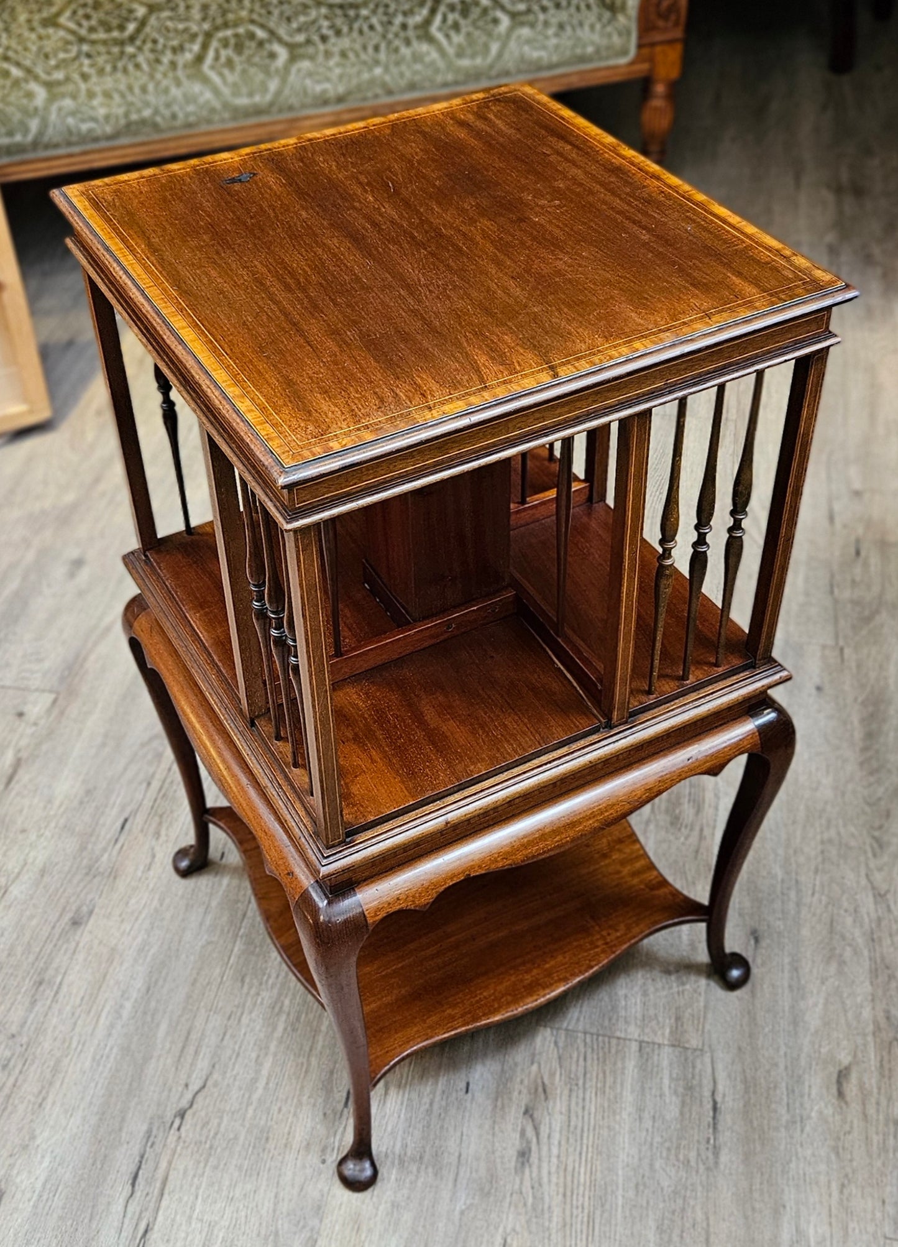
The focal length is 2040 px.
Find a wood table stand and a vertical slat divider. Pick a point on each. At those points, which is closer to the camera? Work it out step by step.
Wood table stand: at (453, 544), depth: about 174.5 cm
Vertical slat divider: at (314, 677), depth: about 154.3 cm
Comparison: 154.3 < 174.5
Closer: vertical slat divider
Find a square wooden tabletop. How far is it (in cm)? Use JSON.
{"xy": [430, 267], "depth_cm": 162.1}
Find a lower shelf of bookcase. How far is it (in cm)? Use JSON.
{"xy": [486, 938], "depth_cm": 203.1}
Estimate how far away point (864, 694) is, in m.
2.450
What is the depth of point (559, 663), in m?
1.772
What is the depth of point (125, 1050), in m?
2.081
